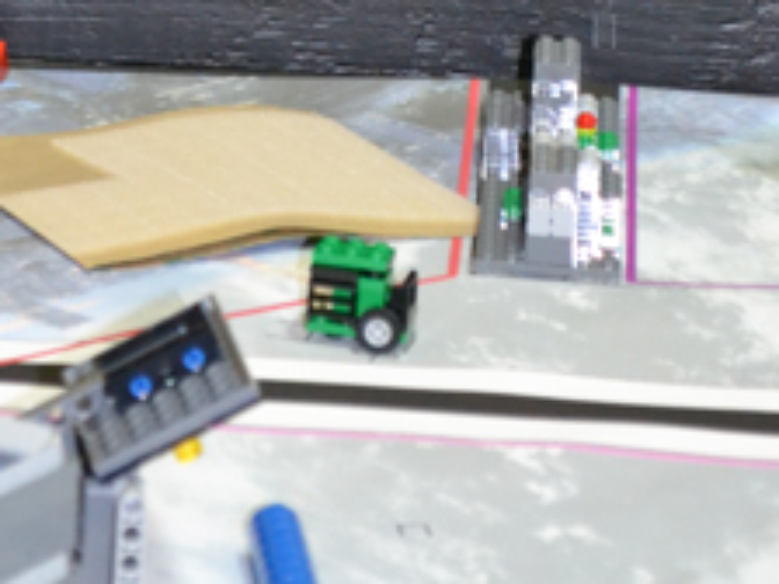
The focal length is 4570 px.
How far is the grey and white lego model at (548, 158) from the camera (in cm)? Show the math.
Opposite edges: (557, 38), (548, 278)
Actual size: about 8.4 cm
Apparent size = sqrt((557 - 548)^2 + (278 - 38)^2) = 240 px
Distance = focal length * actual size / apparent size = 4570 * 8.4 / 240 = 159.9 cm
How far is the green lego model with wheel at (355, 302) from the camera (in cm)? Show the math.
Opposite edges: (361, 239), (361, 349)
Actual size: about 3.7 cm
Apparent size = 349 - 239 = 110 px
Distance = focal length * actual size / apparent size = 4570 * 3.7 / 110 = 153.7 cm
